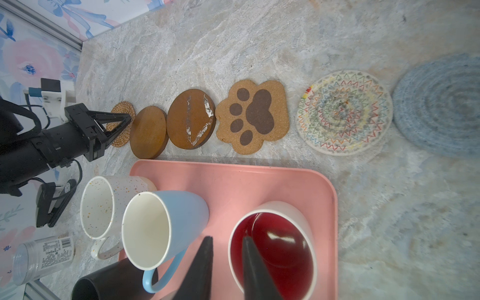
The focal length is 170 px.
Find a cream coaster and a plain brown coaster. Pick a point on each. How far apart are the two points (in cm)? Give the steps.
Cream coaster: pixel (344, 111), depth ≈ 22.1 cm
Plain brown coaster: pixel (148, 132), depth ≈ 36.6 cm
Offset in the image plane ≈ 32.7 cm
Depth offset = 36.6 − 22.1 = 14.5 cm
Distance = √(offset in the image plane² + depth offset²) = √(32.7² + 14.5²) = 35.8 cm
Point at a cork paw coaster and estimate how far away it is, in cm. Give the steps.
Location: (253, 115)
Edges: (250, 80), (254, 152)
Apparent size = √((254 − 250)² + (152 − 80)²) = 72 px
True size ≈ 11.6 cm
Distance = focal length × true size / apparent size = 170 × 11.6 / 72 = 27.4 cm
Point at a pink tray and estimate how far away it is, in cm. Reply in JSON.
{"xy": [233, 181], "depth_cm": 27.4}
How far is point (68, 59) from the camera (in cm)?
59.0
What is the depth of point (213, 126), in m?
0.306
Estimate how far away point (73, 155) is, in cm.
28.9
